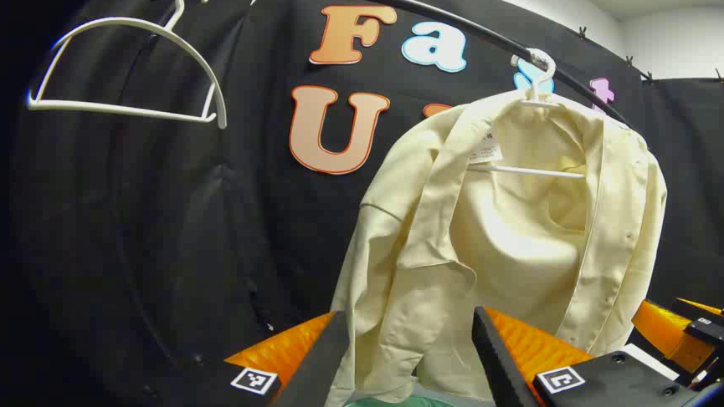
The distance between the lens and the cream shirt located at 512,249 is 284 millimeters.
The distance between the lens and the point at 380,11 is 719 millimeters.
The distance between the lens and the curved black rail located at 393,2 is 195 millimeters.
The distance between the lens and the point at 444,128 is 297 millimeters.
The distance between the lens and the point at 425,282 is 332 millimeters.
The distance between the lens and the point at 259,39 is 768 millimeters.
